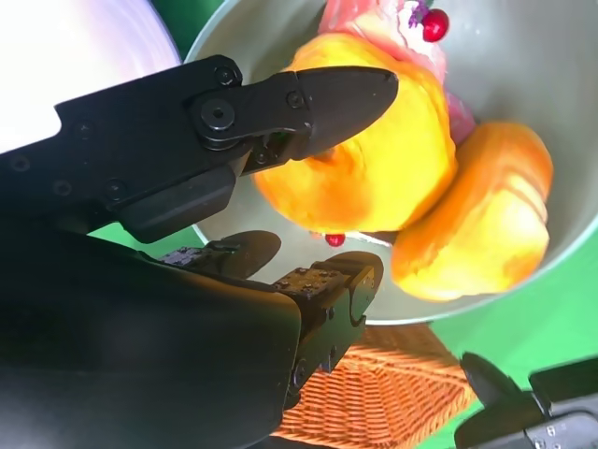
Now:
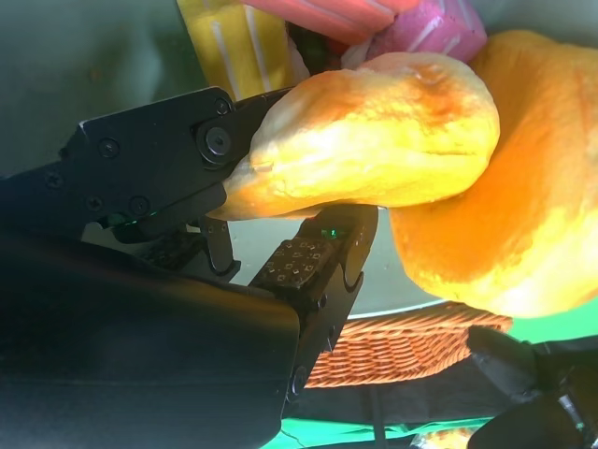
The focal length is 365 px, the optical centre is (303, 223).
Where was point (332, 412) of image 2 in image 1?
out of view
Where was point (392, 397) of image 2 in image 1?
out of view
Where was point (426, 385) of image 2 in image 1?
out of view
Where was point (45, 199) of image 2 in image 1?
on the gripper
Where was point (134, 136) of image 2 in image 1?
on the gripper
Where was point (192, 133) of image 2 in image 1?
on the gripper
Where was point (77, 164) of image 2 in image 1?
on the gripper
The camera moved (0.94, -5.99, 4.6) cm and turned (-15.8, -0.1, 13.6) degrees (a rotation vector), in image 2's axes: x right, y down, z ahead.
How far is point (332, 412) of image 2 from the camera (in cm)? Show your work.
Match in image 1: out of view, so can't triangulate
Depth ≈ 79.4 cm
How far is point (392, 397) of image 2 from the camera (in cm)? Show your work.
Match in image 1: out of view, so can't triangulate
Depth ≈ 81.3 cm
